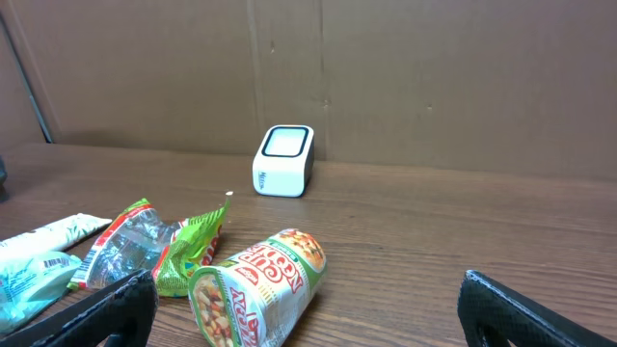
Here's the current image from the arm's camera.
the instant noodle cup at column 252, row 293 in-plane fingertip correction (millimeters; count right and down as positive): (-40, 106)
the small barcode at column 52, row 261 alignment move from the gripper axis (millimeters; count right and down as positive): (-284, 163)
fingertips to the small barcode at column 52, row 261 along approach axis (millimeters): 199
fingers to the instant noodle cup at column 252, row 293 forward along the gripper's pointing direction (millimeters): 100
